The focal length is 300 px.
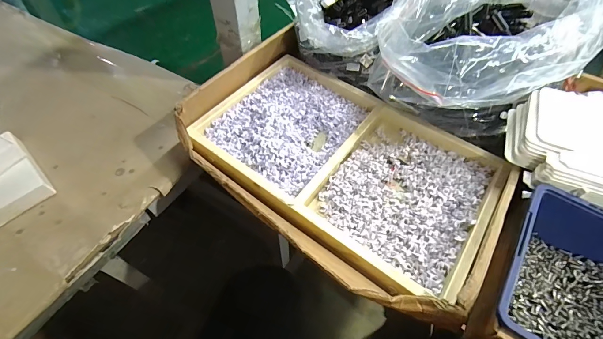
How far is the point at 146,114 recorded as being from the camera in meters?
0.407

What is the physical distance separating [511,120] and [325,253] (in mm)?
236

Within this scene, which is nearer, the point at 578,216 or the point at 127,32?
the point at 578,216

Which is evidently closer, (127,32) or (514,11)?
(514,11)

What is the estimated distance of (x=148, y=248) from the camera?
3.504ft

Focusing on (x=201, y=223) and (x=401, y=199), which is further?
(x=201, y=223)

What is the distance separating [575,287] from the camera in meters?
0.269

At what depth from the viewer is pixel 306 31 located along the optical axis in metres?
0.362

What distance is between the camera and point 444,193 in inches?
12.45

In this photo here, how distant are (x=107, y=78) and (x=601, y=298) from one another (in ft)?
2.037

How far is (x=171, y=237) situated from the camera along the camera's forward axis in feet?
3.629

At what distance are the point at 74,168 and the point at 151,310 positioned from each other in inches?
34.14

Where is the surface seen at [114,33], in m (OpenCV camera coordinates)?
(-0.331, -0.241, 0.522)

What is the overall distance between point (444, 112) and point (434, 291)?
0.630 feet

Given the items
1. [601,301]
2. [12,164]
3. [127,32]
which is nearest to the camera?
[601,301]

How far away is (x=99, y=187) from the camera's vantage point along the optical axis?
33.9cm

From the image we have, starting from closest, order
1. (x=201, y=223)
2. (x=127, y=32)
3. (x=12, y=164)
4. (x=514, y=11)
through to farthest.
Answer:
(x=12, y=164) < (x=514, y=11) < (x=127, y=32) < (x=201, y=223)

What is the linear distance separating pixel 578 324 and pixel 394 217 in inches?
6.68

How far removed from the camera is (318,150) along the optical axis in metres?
0.359

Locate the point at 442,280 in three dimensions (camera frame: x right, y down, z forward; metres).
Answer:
(0.127, 0.101, 0.267)

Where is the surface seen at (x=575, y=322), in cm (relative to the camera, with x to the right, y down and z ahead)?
(23.3, 13.0, 25.1)

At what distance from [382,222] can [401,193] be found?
0.042 m

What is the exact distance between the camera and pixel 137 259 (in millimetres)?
1049
